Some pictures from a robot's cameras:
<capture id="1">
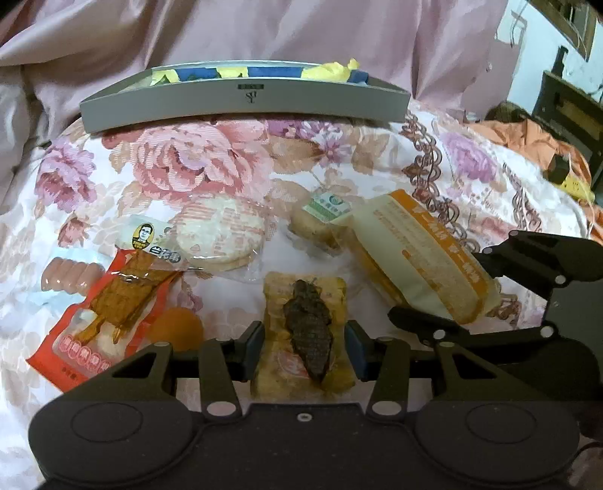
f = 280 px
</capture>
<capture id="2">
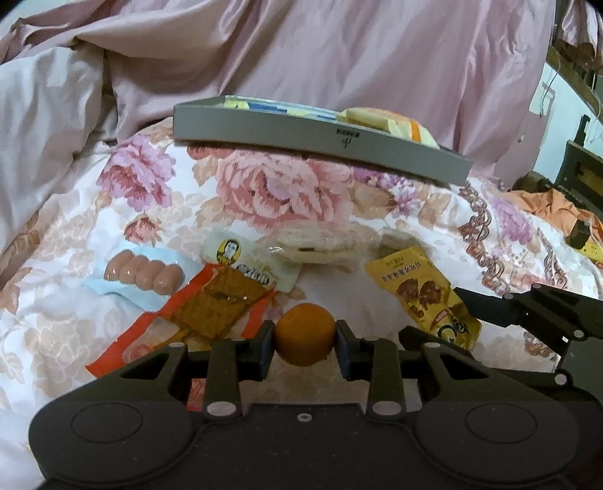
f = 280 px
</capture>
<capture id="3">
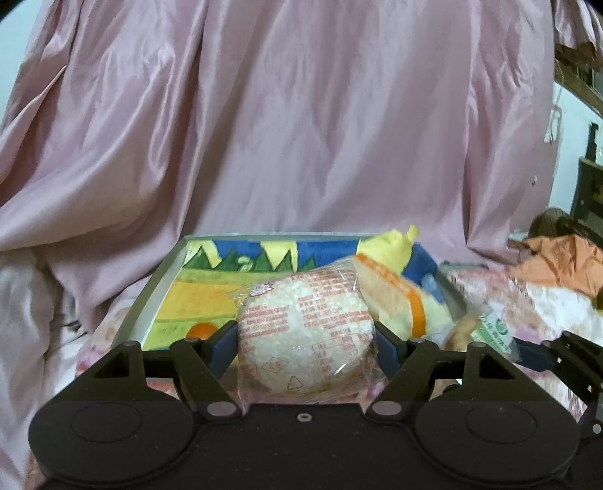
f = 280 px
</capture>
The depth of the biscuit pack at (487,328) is 0.15 m.
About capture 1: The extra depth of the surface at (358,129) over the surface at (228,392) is 0.21 m.
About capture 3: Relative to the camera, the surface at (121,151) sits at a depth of 0.25 m.
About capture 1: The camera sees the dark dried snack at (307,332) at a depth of 0.15 m.
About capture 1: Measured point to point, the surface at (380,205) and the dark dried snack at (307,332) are 0.10 m apart.
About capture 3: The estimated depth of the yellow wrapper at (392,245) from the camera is 0.42 m.
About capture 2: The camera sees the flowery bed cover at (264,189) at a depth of 0.29 m.
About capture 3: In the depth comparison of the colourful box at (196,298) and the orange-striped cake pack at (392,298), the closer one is the orange-striped cake pack.
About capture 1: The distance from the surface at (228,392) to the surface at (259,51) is 0.57 m.
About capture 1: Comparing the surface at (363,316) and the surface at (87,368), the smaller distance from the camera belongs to the surface at (87,368).
